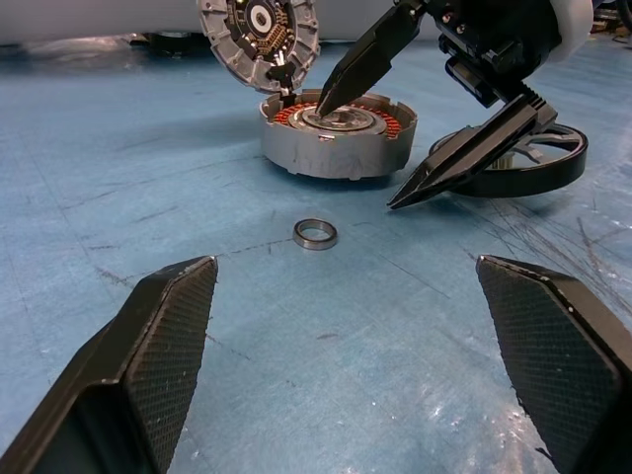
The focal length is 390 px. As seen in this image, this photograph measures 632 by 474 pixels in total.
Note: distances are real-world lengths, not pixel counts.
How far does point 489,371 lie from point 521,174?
0.112 m

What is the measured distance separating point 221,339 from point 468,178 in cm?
13.7

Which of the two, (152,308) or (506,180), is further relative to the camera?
(506,180)

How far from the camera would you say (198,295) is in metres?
0.093

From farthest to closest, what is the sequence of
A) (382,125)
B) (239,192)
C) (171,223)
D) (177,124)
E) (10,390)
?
(177,124) > (382,125) > (239,192) > (171,223) > (10,390)

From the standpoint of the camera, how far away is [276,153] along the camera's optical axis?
21.9 cm

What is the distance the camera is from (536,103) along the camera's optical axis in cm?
18.4

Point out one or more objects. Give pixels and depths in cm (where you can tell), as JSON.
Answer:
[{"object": "spoked rotor", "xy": [533, 168], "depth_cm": 19.3}, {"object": "small ring", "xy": [314, 234]}, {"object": "motor housing", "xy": [336, 138], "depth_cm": 20.1}]

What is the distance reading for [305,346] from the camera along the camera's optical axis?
0.129 m

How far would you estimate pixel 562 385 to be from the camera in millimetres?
70

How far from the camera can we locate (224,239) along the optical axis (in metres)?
0.174

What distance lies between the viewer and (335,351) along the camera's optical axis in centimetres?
12.8

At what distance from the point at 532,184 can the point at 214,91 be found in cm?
28.3

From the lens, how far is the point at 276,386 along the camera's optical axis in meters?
0.115

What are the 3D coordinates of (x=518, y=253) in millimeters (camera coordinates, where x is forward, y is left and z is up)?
(182, -94, -8)

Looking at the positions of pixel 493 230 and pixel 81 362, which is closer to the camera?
pixel 81 362

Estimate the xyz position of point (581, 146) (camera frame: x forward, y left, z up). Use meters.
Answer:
(0.206, -0.140, 0.048)

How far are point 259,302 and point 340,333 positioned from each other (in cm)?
3.2
